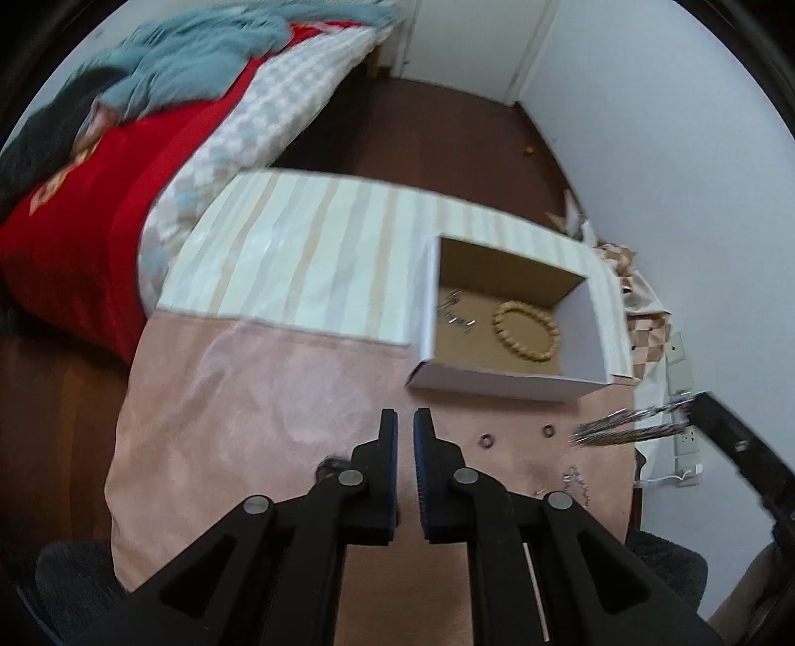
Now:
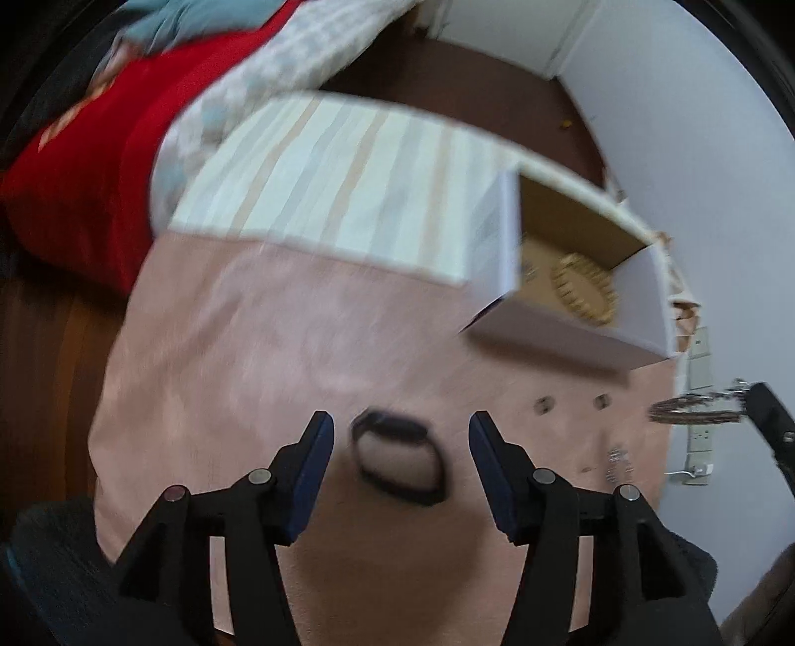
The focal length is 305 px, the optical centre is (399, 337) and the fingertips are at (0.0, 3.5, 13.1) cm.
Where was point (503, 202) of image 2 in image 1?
[428, 270]
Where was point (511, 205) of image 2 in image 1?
[431, 277]
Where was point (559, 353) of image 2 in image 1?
[498, 394]
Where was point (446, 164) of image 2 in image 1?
[390, 231]
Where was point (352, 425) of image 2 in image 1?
[316, 469]
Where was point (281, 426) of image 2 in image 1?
[264, 472]
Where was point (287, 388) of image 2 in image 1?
[265, 443]
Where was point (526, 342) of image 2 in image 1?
[464, 389]
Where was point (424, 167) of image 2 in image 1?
[370, 237]
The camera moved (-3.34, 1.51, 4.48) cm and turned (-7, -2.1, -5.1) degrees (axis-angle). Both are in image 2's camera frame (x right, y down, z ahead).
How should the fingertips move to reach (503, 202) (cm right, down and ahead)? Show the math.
Match in image 1: (428, 270)
Lens distortion: too large to triangulate
Depth ≈ 18.3 cm
Right of the camera ≈ 7.0 cm
Down from the camera ≈ -9.1 cm
From the fingertips = (right, down, depth) − fingertips = (7.0, -9.1, 18.3) − (0.0, 3.5, 13.1) = (7.0, -12.6, 5.2) cm
Between the fingers? no
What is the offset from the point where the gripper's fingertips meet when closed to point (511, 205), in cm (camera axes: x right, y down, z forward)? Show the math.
Match in image 1: (431, 277)
Lens distortion: too large to triangulate
Depth ≈ 17.8 cm
Right of the camera ≈ 7.3 cm
Down from the camera ≈ -8.7 cm
From the fingertips = (right, down, depth) − fingertips = (7.3, -8.7, 17.8) − (0.0, 3.5, 13.1) = (7.3, -12.2, 4.7) cm
Between the fingers? no
